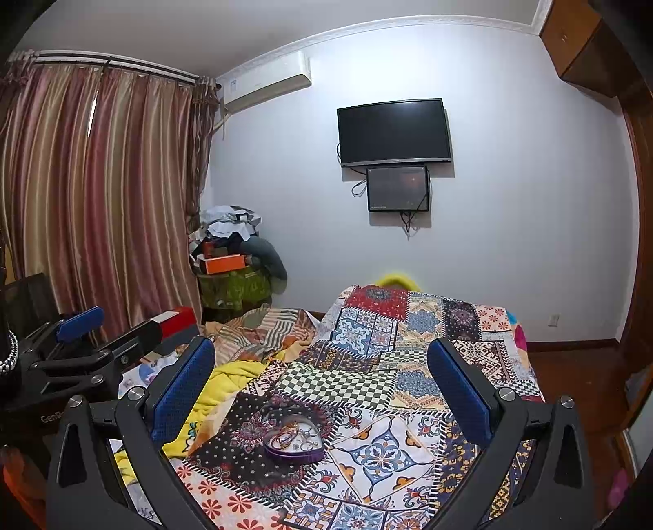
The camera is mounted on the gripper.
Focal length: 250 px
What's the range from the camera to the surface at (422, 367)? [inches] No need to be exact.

around 23 inches

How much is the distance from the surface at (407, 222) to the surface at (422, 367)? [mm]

around 1157 millimetres

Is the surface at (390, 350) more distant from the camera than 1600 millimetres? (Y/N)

N

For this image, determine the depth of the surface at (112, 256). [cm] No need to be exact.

around 132 centimetres

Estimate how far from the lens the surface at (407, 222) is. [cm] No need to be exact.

around 155 centimetres

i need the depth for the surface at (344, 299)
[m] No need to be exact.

around 1.01 metres

